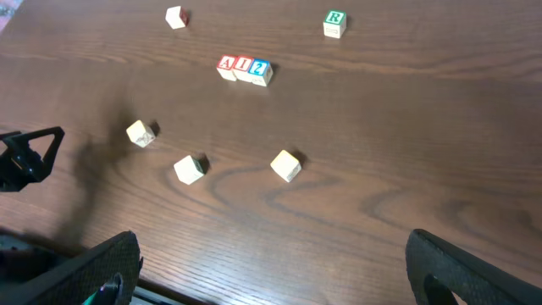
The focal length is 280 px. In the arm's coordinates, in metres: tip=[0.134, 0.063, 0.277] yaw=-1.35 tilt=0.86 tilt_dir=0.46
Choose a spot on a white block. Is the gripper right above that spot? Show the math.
White block: at (140, 132)
Where the gripper would land: (327, 262)
Offset right in the image ≈ -0.298 m
Offset up in the image ≈ 0.204 m
Image right, in the arm's axes = (cos(yaw), sin(yaw)) = (cos(-1.35), sin(-1.35)) = (0.219, -0.976)
Image up, in the arm's axes = (-sin(yaw), cos(yaw)) = (0.976, 0.219)
Move = offset right · image right + offset up · image up = -0.298 · (0.219, -0.976) + 0.204 · (0.976, 0.219) = (0.134, 0.336) m
Target = tip + move = (0.134, 0.063) + (0.134, 0.336) = (0.268, 0.399) m
Distance to move = √(0.134² + 0.336²) = 0.362 m
Lined up (within 0.02 m)? 0.362 ≥ 0.02, so no
